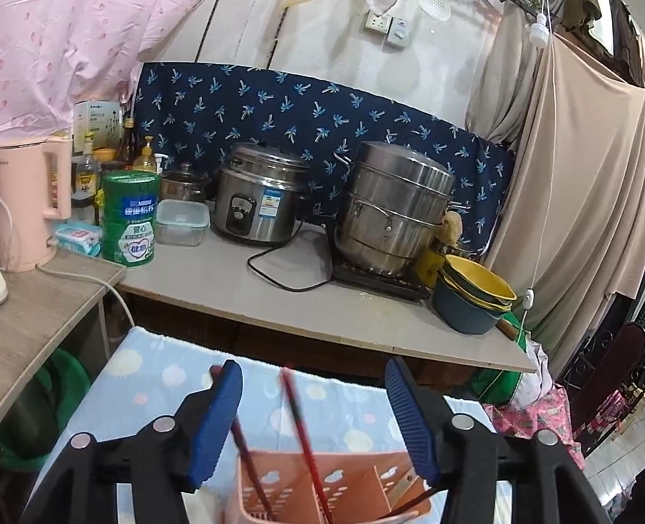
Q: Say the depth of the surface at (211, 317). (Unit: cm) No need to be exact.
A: Roughly 60 centimetres.
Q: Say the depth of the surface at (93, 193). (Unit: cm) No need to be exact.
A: Roughly 64 centimetres.
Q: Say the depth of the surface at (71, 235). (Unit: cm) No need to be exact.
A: Roughly 51 centimetres.
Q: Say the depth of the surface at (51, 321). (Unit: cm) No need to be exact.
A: Roughly 31 centimetres.
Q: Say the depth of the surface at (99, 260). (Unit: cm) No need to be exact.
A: Roughly 49 centimetres.
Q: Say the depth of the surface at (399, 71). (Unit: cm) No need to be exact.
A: Roughly 98 centimetres.
